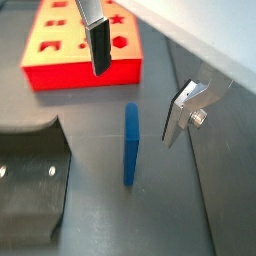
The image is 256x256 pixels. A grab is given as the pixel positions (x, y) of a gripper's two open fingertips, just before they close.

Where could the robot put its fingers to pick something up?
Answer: [[116, 140], [145, 140]]

